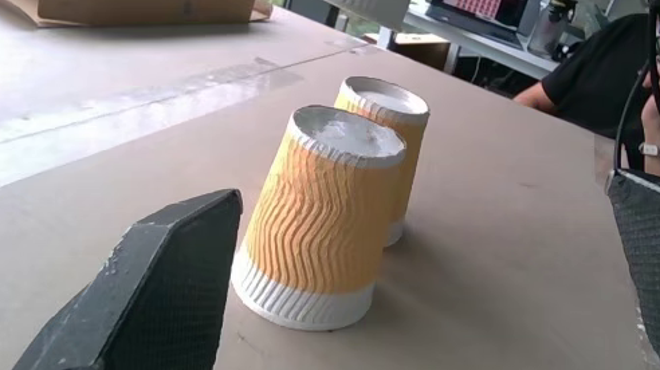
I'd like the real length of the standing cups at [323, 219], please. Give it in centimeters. 10.1cm
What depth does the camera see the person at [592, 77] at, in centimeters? 102.1cm
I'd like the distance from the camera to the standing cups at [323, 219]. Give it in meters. 0.223m
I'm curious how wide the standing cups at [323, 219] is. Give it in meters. 0.059m
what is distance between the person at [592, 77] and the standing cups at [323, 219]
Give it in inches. 36.7in
